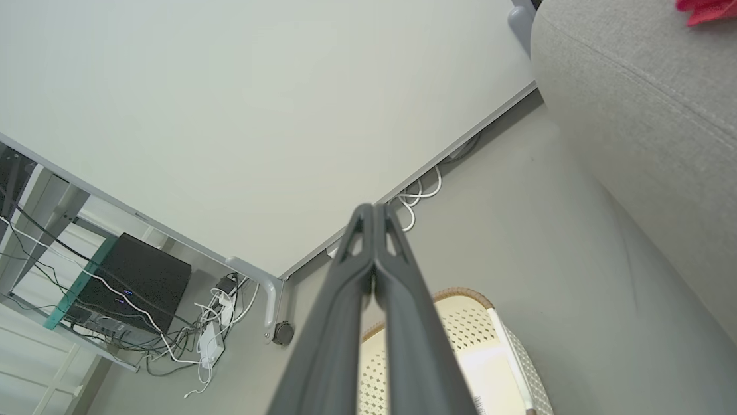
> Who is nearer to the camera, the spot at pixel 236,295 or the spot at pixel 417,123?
spot at pixel 417,123
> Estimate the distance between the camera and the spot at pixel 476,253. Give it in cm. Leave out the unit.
66.3
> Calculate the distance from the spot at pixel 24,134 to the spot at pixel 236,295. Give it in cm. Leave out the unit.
88.1
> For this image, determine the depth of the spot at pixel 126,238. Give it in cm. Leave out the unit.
196.0
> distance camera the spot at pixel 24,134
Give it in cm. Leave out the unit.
69.2
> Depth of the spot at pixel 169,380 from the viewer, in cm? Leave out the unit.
144.1
